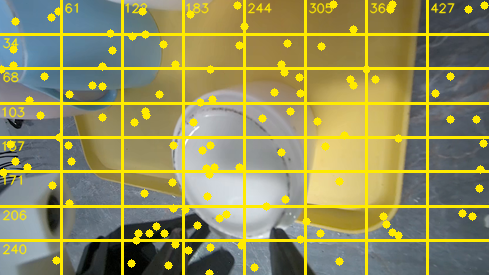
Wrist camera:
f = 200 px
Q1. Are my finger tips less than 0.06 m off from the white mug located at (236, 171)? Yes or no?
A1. yes

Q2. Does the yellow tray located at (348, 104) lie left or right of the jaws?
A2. right

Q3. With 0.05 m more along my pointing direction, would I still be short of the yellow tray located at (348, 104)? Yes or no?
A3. yes

